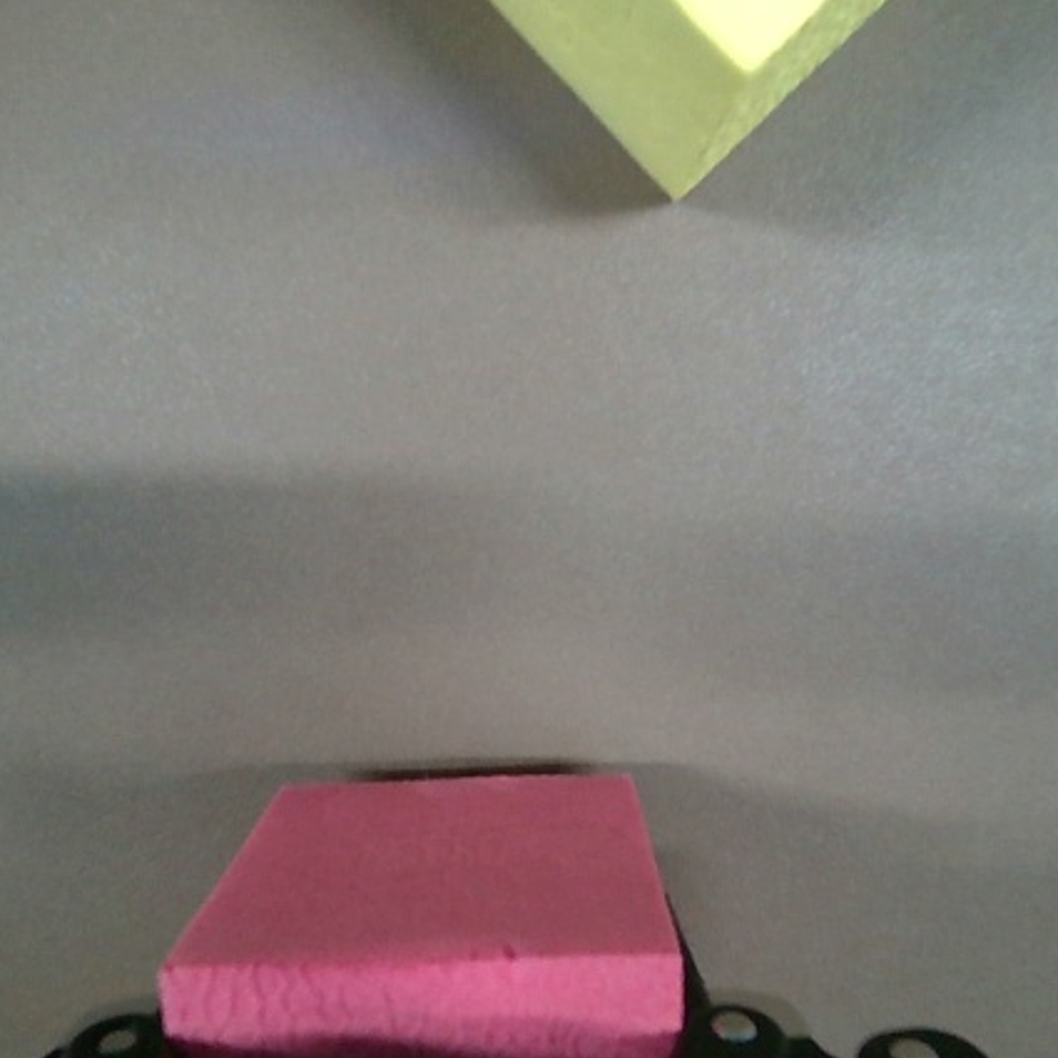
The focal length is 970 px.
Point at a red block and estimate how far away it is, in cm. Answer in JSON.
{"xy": [424, 979], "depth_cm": 10.8}
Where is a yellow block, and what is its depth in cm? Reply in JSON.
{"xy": [685, 63], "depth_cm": 11.9}
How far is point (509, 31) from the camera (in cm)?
15.9
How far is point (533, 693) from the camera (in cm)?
17.9
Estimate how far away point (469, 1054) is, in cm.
11.0
